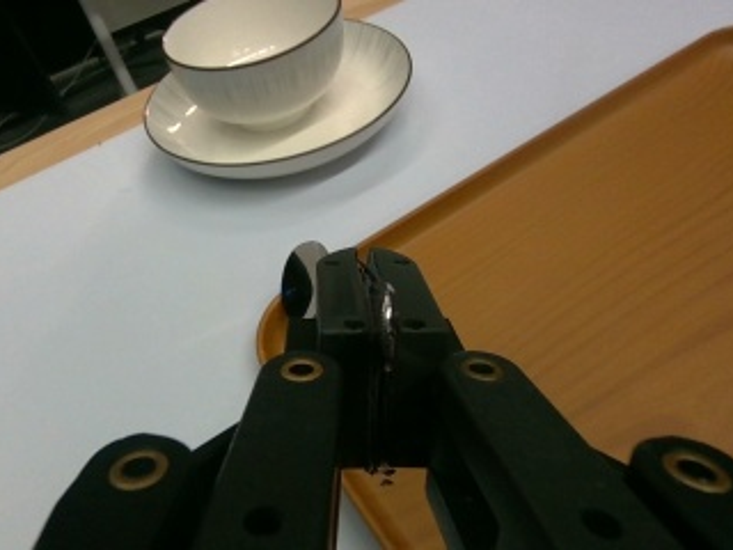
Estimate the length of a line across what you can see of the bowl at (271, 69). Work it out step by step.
Actual size ≈ 9.9 cm
Opposite edges: (170, 65), (337, 65)
Size in pixels = 337 - 170 = 167 px
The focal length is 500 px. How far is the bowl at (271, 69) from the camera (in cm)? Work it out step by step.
Distance = focal length * actual size / size in pixels = 500 * 9.9 / 167 = 29.6 cm
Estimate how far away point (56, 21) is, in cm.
168.2
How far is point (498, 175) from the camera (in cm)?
27.5
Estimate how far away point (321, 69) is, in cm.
29.7
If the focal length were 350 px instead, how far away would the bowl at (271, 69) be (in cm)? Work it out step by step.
Distance = focal length * actual size / size in pixels = 350 * 9.9 / 167 = 20.7 cm
